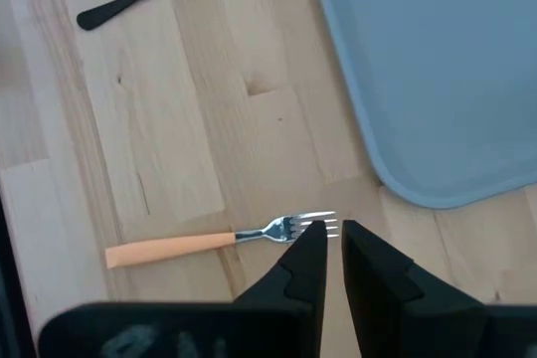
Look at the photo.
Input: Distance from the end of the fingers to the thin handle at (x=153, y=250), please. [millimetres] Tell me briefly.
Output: Estimated at 226 mm.
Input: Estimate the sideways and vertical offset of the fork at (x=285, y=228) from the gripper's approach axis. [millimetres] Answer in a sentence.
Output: To line the gripper up with the fork at (x=285, y=228) in its own frame, it should move 31 mm to the left and 89 mm down.
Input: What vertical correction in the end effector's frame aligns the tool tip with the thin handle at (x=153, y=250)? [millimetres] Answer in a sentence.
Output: The TCP, moving up or down in the gripper frame to center on the thin handle at (x=153, y=250), needs to go 99 mm down.
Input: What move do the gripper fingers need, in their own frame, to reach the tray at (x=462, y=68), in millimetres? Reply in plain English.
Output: 144 mm to the right, 48 mm up and 244 mm forward, relative to the hand.
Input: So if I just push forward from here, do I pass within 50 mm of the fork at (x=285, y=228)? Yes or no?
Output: no
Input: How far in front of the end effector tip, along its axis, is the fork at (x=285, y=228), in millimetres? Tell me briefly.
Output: Approximately 165 mm.
